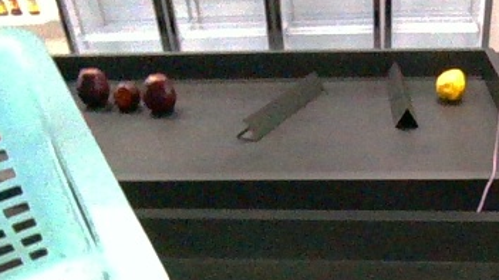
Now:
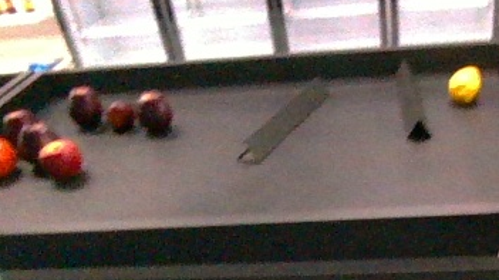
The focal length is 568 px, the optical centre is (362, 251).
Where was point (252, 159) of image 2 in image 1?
[250, 137]
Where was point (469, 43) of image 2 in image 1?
[457, 49]
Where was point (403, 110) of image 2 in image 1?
[392, 103]
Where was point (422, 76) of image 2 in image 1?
[412, 78]
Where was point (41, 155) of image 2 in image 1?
hidden
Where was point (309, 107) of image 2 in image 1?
[305, 97]
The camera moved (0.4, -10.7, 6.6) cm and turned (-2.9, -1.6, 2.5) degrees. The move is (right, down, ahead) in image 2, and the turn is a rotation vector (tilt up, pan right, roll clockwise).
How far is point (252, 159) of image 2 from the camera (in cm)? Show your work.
Same point in image 1: (250, 137)
Lens distortion: small
Corrected for the turn = (250, 137) rotated by (2.9, 1.6, -2.5) degrees = (260, 112)
Parallax in y = 112 - 159 = -47 px
Pixels from centre = 112 - 251 = -139 px
Depth = (focal length * move down - pixels from centre * move ahead) / parallax = (568 * (-10.7) - (-139) * 6.6) / (-47) = (-6077.6 - (-917.4)) / (-47) = -5160.2 / (-47) = 109.8 cm
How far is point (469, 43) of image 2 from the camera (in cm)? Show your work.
Same point in image 1: (457, 49)
Lens distortion: small
Corrected for the turn = (457, 49) rotated by (2.9, 1.6, -2.5) degrees = (466, 10)
Parallax in y = 10 - 43 = -33 px
Pixels from centre = 10 - 251 = -241 px
Depth = (focal length * move down - pixels from centre * move ahead) / parallax = (568 * (-10.7) - (-241) * 6.6) / (-33) = (-6077.6 - (-1590.6)) / (-33) = -4487 / (-33) = 136.0 cm
